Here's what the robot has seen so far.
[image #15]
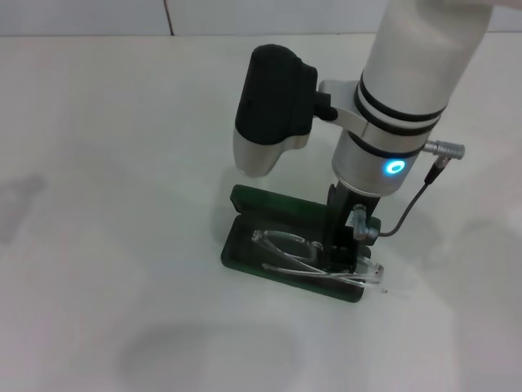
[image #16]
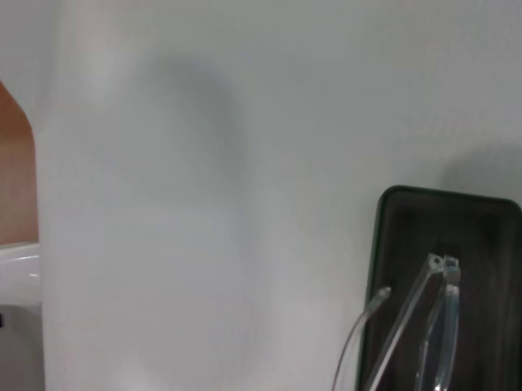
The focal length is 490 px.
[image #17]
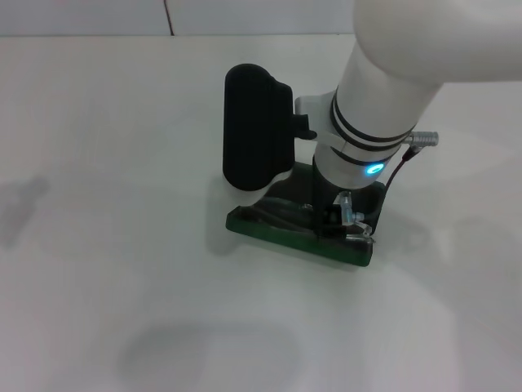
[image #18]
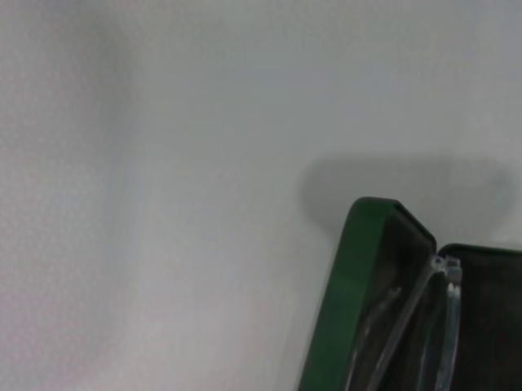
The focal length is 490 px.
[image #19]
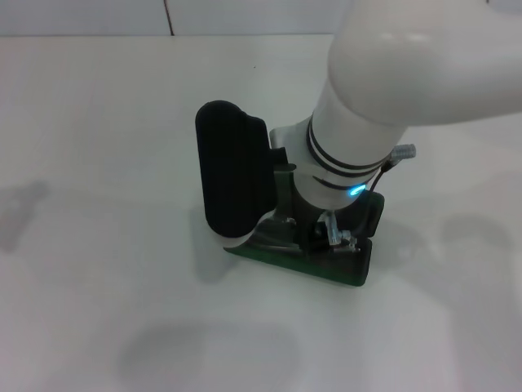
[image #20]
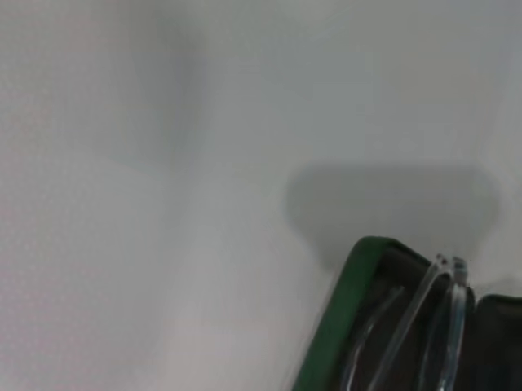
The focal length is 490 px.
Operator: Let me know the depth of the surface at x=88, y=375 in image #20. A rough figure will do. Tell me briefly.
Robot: Maybe 19 centimeters.
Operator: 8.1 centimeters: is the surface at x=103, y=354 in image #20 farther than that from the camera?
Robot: yes
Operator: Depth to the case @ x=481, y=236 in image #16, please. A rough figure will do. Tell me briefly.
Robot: Looks like 23 centimeters.
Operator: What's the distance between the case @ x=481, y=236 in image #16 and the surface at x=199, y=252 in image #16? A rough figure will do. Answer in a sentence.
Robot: It comes to 13 centimeters.
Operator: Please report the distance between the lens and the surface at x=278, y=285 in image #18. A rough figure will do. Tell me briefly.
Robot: Estimated at 22 centimeters.
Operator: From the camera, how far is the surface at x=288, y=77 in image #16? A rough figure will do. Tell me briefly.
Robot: Depth: 26 centimeters.
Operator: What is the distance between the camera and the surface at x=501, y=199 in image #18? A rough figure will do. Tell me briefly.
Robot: About 25 centimeters from the camera.
